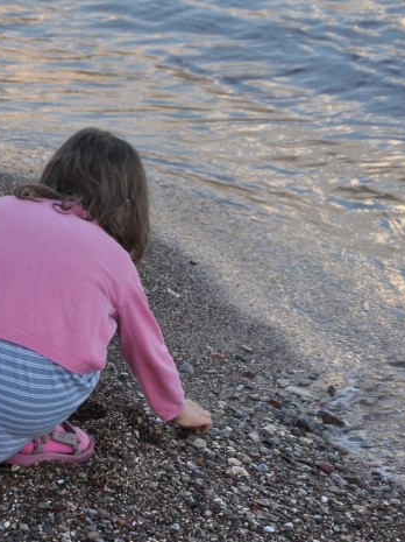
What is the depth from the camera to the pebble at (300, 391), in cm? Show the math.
Edge pixels: (287, 386), (315, 399)
Real size across the line of sight: about 14.4 cm
Size in pixels = sqrt((315 - 287)^2 + (399 - 386)^2) = 31 px
Focal length: about 960 px
Depth = focal length * real size / size in pixels = 960 * 14.4 / 31 = 445.9 cm
